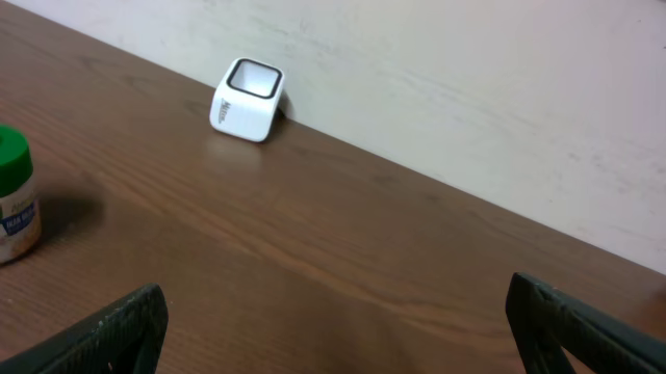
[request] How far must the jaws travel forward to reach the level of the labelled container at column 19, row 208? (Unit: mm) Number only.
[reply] 132
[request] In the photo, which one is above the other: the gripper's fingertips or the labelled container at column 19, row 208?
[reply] the labelled container at column 19, row 208
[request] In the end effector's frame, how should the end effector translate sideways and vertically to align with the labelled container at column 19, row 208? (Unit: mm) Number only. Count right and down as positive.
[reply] (-217, 40)
